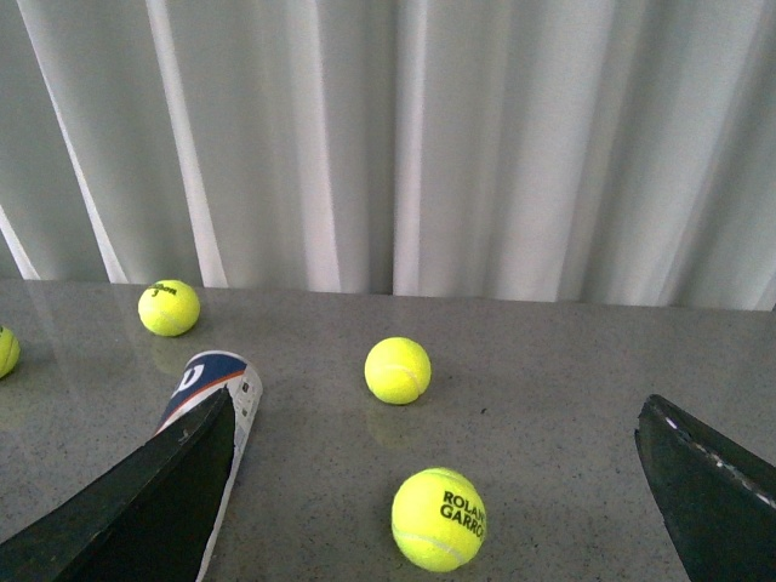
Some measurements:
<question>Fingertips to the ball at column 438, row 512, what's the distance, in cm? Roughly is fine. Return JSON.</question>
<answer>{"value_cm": 25}</answer>
